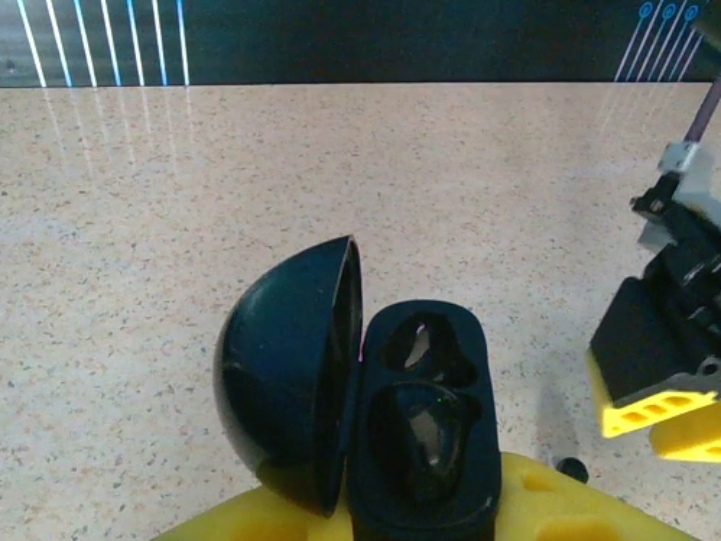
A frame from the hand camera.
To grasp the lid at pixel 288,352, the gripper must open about 1.8 centimetres.
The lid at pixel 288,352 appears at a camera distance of 6.9 centimetres.
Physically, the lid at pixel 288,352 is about 3.2 centimetres in length.
